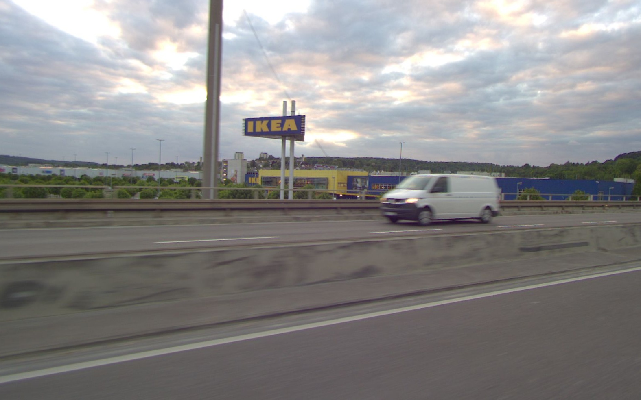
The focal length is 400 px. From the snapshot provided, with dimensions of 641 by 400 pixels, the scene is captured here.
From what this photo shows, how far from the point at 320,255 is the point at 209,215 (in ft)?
31.0

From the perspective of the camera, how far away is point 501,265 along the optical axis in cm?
751

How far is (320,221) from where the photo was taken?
15.5m

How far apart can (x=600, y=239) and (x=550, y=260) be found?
2.74 metres

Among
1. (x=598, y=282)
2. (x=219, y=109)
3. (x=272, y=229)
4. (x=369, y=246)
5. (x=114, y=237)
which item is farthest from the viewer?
(x=219, y=109)

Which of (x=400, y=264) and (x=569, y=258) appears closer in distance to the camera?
(x=400, y=264)

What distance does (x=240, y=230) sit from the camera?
11.5 m

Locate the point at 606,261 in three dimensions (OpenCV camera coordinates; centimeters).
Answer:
(614, 126, 856)

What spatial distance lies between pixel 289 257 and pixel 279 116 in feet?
221

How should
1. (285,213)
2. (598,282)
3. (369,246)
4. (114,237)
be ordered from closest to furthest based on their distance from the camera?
(369,246), (598,282), (114,237), (285,213)

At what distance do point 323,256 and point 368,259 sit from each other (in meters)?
0.81

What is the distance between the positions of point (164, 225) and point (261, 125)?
61.8 metres

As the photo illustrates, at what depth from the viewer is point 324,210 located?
55.0 ft

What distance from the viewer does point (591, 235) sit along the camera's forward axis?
9596mm

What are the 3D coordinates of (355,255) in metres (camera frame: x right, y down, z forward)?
(0.53, 0.81, 6.16)

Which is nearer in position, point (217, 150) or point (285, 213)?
point (285, 213)

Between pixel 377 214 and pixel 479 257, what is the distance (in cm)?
997

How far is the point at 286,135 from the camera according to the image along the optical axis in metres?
71.8

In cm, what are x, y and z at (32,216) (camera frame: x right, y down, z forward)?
(-846, 47, 1187)

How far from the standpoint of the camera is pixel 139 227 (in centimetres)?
1202

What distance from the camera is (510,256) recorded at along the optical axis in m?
7.98

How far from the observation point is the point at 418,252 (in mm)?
6790

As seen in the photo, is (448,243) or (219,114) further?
(219,114)
